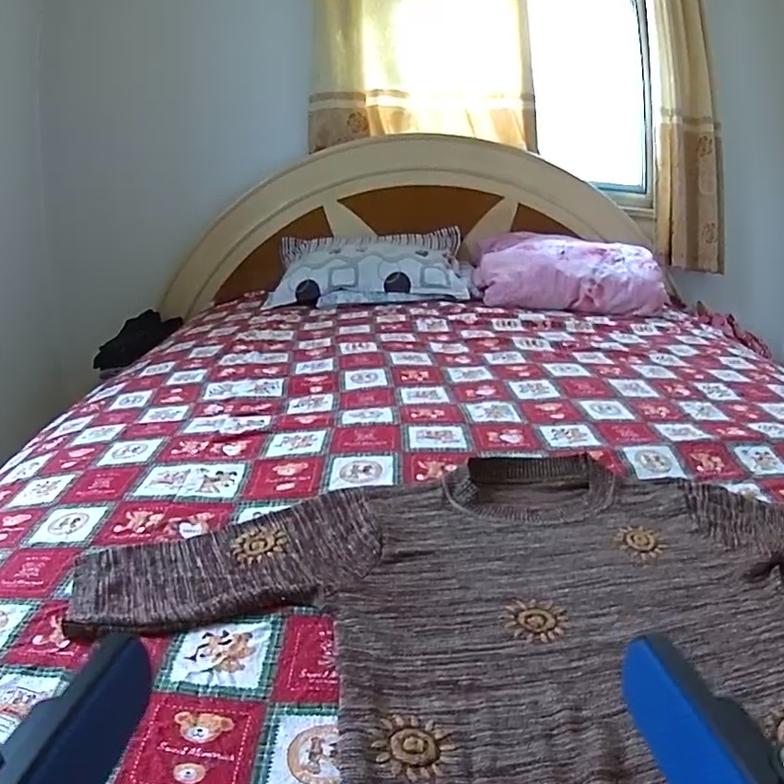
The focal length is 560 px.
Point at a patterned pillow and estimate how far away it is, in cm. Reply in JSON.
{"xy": [367, 275], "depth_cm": 161.6}
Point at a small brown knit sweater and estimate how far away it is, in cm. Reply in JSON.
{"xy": [539, 678], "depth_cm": 37.4}
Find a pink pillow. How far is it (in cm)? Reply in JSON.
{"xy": [570, 281], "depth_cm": 148.3}
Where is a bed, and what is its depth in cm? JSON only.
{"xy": [309, 437], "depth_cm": 76.6}
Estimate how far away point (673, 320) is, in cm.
145.6
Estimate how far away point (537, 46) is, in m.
1.568
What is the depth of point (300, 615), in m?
0.454
